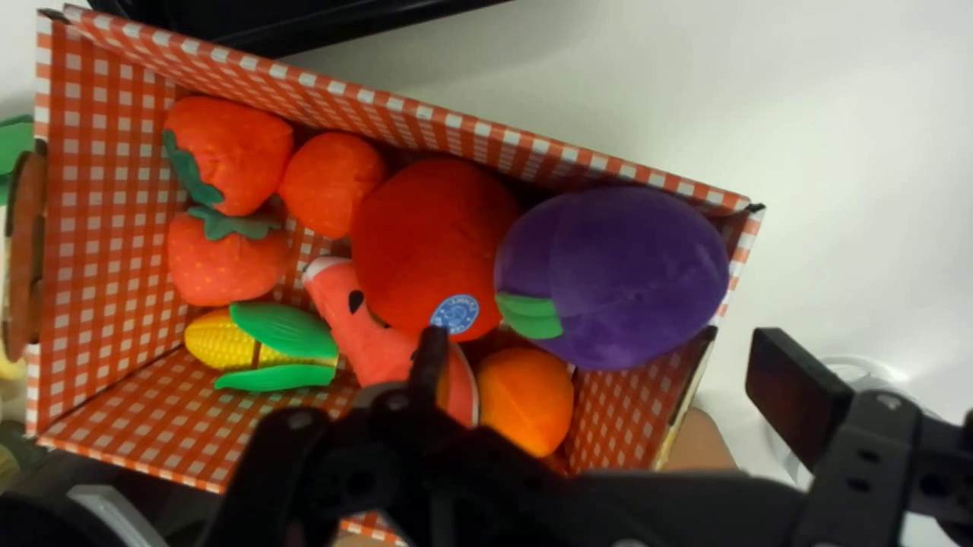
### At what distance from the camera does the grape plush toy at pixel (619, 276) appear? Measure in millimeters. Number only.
178

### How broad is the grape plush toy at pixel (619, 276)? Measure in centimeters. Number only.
8

